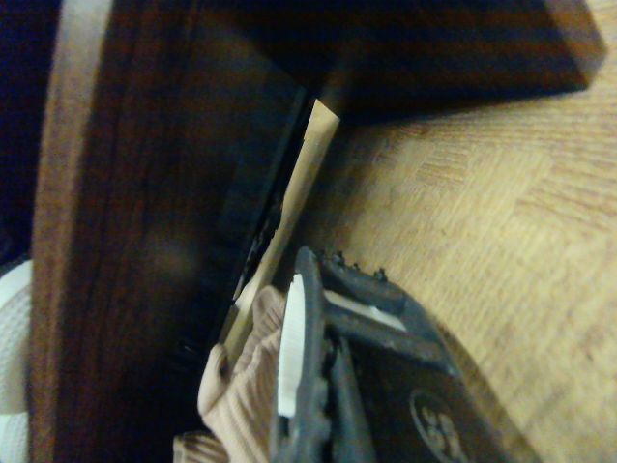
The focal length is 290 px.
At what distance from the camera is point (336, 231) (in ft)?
0.70

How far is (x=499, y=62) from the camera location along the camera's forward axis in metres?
0.09

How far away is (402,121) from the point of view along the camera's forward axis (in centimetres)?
16.9

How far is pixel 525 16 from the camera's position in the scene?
70 millimetres

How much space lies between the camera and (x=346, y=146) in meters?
0.25

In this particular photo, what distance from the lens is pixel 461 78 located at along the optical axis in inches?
4.35

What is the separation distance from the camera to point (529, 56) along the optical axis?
0.08 m

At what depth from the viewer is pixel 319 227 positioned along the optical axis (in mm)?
254
